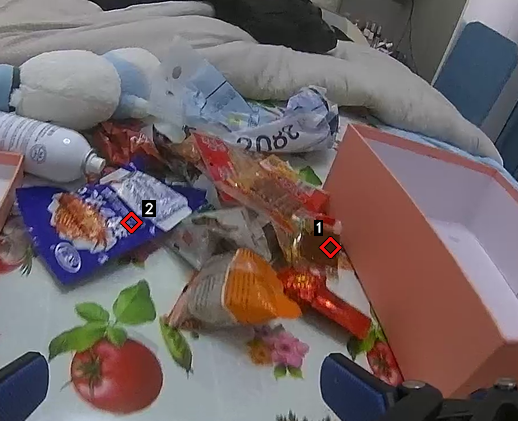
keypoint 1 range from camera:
19.0 in.
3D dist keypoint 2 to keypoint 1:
8.8 in.
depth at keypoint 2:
15.3 in.
